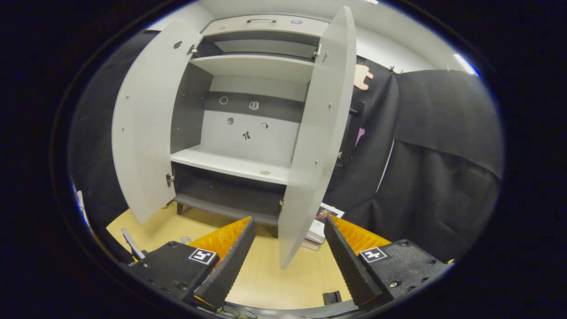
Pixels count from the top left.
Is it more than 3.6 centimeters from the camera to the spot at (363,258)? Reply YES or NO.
YES

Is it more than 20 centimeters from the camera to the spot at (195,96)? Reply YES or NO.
YES

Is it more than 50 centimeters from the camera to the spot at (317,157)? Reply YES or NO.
NO

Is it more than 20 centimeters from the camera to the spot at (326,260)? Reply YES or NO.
YES

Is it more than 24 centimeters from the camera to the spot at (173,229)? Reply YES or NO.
YES

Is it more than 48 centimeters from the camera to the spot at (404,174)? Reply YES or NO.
YES

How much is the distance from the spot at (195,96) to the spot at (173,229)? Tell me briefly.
Straight line: 69 centimeters.

